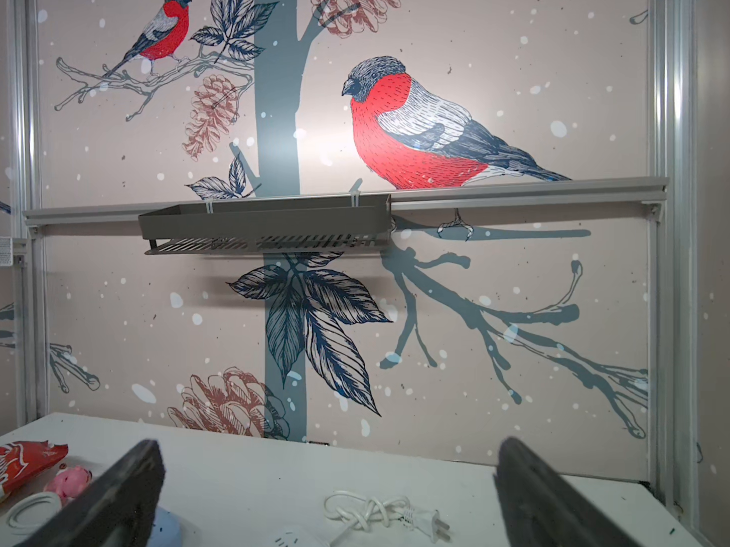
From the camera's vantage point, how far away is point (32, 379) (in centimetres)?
69.5

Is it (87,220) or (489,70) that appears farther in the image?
(87,220)

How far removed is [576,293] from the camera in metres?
0.590

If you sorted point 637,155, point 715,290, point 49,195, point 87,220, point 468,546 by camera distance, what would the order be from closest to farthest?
point 468,546 → point 715,290 → point 637,155 → point 87,220 → point 49,195

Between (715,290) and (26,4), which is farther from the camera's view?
(26,4)

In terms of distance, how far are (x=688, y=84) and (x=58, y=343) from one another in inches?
48.58

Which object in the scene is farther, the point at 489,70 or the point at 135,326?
the point at 135,326

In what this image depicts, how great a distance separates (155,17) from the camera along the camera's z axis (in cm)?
66.0

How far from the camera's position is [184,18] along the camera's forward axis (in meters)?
0.656

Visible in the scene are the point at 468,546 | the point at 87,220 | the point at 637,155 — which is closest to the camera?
the point at 468,546

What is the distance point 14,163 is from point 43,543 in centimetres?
97.5

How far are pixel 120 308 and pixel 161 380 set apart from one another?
0.580ft

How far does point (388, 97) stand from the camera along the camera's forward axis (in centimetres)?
61.8

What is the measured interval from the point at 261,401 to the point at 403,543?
0.358m

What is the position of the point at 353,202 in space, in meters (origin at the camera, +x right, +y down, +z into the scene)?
(-0.021, -0.114, 0.572)

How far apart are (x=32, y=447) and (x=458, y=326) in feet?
2.350

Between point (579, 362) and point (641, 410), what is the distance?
106 millimetres

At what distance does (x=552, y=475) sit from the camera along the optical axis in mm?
84

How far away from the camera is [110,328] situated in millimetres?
700

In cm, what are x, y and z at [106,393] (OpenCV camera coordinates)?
(-57.6, 25.1, 70.3)

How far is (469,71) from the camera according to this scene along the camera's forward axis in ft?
1.954

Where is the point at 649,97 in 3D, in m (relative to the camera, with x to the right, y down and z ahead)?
(0.427, -0.252, 0.553)

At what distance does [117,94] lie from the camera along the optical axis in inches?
26.53
